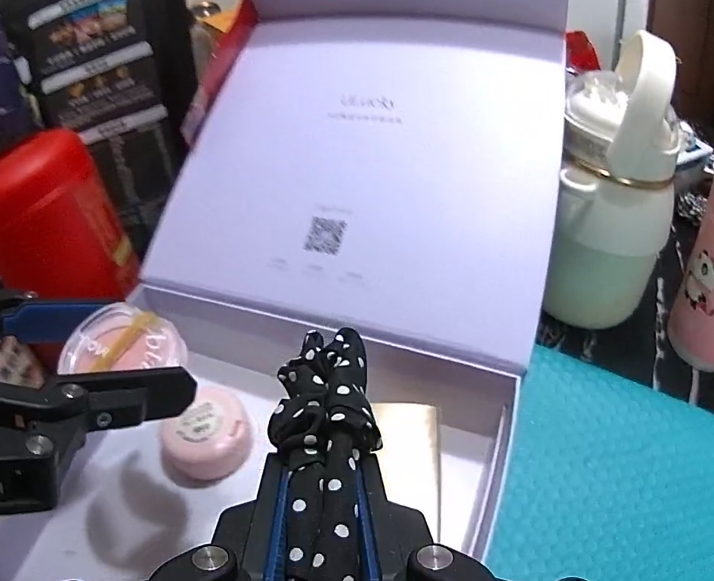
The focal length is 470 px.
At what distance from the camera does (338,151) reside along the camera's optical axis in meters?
0.252

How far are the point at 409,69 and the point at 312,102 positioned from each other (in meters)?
0.062

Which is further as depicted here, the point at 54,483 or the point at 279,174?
the point at 279,174

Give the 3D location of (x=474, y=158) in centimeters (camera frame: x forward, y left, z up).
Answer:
(23.2, -6.2, 7.0)

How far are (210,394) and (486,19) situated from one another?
29.0 centimetres

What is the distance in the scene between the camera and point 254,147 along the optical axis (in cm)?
26.8

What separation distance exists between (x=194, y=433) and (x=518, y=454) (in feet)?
0.556

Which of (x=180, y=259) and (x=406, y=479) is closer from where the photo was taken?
(x=406, y=479)

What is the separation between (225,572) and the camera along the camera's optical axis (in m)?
0.066

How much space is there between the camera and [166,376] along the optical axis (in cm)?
14.3

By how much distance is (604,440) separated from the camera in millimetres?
223

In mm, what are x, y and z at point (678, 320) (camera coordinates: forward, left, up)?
(274, -230, -14)

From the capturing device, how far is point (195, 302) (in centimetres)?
25.1

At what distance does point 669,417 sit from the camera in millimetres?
227

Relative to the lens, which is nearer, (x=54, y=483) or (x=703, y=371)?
(x=54, y=483)

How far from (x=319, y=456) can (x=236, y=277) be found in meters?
0.157

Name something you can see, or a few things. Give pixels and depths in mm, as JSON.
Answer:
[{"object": "box lid", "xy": [369, 169], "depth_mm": 244}, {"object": "white flip cap", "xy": [598, 105], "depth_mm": 222}, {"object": "teal table covering", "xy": [672, 509], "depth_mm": 187}, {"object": "small pink round tin", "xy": [205, 433], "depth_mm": 218}]

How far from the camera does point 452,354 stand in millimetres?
207
